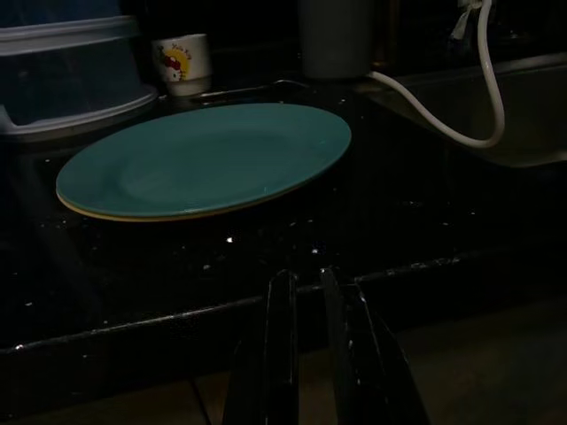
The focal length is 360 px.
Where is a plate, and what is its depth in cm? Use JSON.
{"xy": [208, 159], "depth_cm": 30.3}
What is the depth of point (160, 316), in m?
0.159
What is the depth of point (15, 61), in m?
0.409
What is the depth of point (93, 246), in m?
0.211
